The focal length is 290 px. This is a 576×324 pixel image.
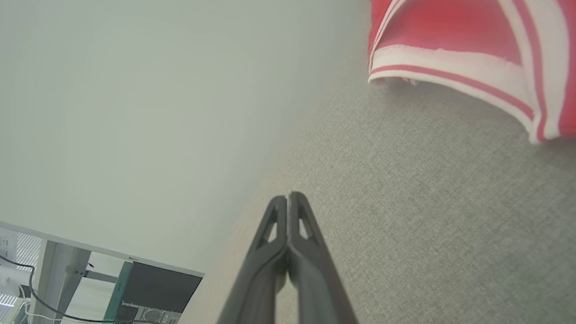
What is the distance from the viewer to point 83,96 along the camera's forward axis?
62.4 centimetres

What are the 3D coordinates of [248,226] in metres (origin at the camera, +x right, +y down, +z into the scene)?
(-0.058, 0.095, 0.432)

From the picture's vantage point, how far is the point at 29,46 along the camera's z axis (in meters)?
0.552

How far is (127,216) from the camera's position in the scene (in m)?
0.785

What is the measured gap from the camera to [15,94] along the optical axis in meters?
0.592

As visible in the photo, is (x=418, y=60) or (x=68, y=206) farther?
(x=68, y=206)

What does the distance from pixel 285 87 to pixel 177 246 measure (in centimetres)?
55.5

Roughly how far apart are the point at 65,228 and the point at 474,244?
37.07 inches

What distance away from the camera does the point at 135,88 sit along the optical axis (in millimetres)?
635

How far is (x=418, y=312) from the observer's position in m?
0.154

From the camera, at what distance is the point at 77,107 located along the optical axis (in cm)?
63.3

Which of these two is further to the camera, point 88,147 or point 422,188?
point 88,147

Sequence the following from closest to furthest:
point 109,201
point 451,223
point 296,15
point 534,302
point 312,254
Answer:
point 312,254 → point 534,302 → point 451,223 → point 296,15 → point 109,201

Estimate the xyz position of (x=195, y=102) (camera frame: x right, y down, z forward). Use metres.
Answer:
(-0.212, -0.137, 0.668)

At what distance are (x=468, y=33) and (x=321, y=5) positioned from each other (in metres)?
0.513

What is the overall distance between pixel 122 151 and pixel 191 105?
0.207 metres

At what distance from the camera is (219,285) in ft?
1.588

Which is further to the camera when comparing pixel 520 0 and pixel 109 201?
pixel 109 201

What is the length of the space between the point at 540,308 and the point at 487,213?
0.043m

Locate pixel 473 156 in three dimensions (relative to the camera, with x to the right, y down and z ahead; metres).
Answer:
(0.099, -0.003, 0.157)

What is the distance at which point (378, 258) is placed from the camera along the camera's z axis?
0.188m

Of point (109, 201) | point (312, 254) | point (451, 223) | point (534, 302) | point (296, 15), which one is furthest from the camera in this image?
point (109, 201)

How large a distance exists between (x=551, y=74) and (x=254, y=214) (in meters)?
0.361
